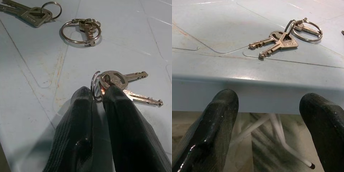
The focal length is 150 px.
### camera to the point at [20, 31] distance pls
Maybe 13.5 cm.

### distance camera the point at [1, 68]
11.0 cm.

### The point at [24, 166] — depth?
Its depth is about 7.8 cm.

